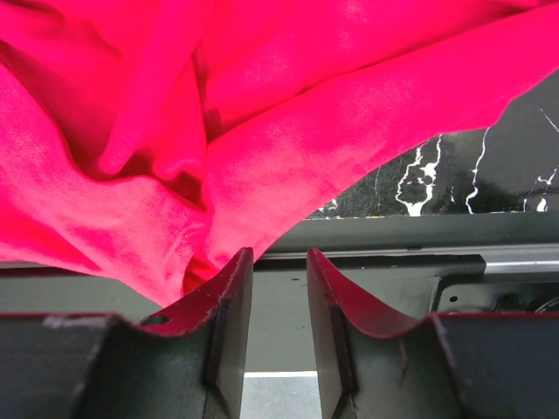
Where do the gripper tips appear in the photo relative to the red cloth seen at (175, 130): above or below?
below
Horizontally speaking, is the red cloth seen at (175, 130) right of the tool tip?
nope
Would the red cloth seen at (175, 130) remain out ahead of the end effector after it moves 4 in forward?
nope
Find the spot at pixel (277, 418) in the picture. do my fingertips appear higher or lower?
higher
